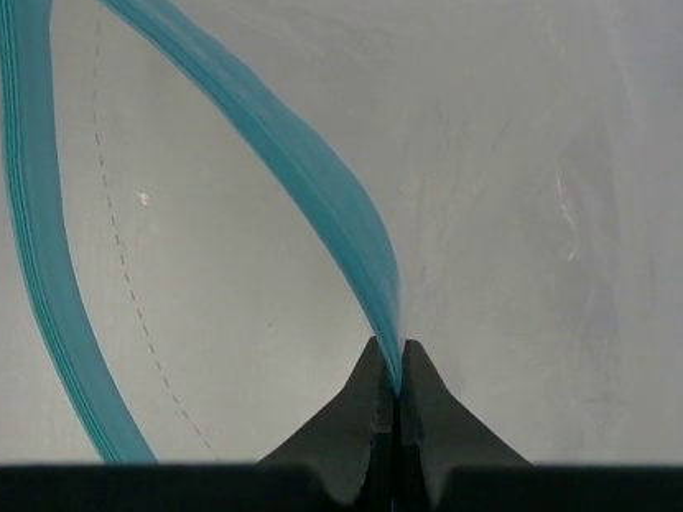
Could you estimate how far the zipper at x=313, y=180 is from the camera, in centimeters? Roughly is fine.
34
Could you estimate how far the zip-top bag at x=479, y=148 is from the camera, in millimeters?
336
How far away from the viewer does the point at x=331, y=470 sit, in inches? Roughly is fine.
3
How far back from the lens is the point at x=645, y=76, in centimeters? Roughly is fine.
33
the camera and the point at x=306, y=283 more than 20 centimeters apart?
Yes
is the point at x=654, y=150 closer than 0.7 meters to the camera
Yes
